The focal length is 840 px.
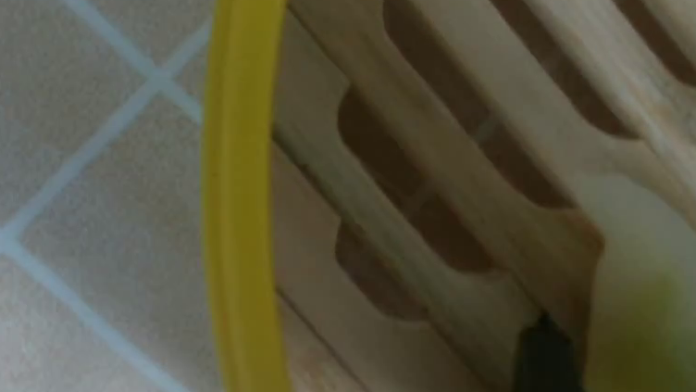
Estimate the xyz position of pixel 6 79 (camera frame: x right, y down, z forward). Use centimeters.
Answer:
(-6.0, -2.0, 14.8)

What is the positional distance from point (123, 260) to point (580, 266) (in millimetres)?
79

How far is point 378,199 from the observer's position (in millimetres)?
133

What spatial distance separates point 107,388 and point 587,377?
8.4 cm

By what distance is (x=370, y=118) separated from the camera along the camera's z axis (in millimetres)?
132

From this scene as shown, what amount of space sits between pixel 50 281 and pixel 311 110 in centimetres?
5.9

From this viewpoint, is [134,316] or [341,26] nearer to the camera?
[341,26]

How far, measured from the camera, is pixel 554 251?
0.134m

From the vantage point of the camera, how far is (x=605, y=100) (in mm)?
133

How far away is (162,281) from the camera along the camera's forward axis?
0.152m

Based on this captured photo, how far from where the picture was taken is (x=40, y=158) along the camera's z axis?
149 mm

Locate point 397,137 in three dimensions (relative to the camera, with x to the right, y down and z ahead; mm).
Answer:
(8, -9, 133)

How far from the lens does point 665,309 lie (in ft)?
0.419

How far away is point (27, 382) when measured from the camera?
0.153 m

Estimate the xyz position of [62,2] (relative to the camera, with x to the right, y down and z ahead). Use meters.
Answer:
(-0.050, -0.034, 0.147)

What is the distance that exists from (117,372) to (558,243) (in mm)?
82

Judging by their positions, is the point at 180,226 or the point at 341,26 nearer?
the point at 341,26

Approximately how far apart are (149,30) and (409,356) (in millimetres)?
72

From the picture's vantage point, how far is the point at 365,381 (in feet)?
0.444
